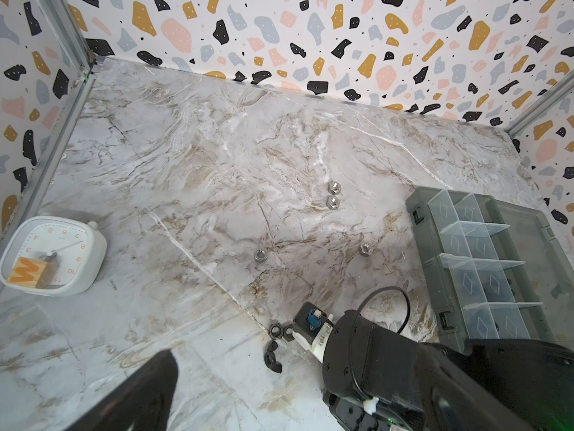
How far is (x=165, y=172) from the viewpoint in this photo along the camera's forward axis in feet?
1.48

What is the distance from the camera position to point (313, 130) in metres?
0.58

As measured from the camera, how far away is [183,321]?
34.8 cm

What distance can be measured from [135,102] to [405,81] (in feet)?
2.12

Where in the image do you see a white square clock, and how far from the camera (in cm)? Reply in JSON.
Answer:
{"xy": [51, 257], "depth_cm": 32.3}

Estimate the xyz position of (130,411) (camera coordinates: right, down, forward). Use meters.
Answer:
(-0.045, 0.053, 0.069)

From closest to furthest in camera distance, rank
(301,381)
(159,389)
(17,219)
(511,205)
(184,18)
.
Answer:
(159,389) → (301,381) → (17,219) → (184,18) → (511,205)

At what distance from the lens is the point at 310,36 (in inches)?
21.76

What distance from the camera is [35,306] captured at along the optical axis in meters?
0.33

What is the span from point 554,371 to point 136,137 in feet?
1.96

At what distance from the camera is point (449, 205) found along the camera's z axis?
478 mm

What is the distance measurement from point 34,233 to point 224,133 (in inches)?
13.01

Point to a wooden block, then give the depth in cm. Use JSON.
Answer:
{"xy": [29, 272], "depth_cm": 29.6}

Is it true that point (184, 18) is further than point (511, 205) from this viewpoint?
No

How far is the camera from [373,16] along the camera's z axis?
1.732 feet

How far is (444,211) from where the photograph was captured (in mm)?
490

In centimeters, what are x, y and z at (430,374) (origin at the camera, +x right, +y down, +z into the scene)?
(4.9, 5.1, 7.8)

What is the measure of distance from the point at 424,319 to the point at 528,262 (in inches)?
12.88

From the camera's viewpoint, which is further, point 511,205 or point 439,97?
point 439,97
